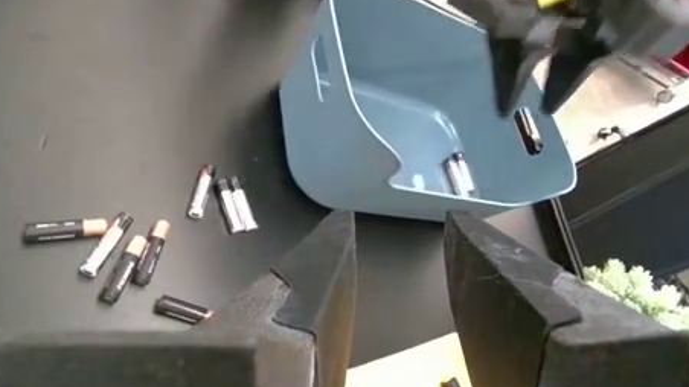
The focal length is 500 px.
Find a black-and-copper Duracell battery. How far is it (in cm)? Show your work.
Pixel: (121, 275)
Edges: (106, 301), (142, 236)
Apparent size = sqrt((142 - 106)^2 + (301 - 236)^2) = 74 px
Physical size ≈ 4.3 cm
Distance from the camera = focal length * physical size / apparent size = 500 * 4.3 / 74 = 29.1 cm
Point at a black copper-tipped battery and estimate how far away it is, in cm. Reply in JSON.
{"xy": [171, 307], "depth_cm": 30.8}
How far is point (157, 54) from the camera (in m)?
0.412
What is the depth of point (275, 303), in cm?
6.5
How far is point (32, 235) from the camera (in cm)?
28.3
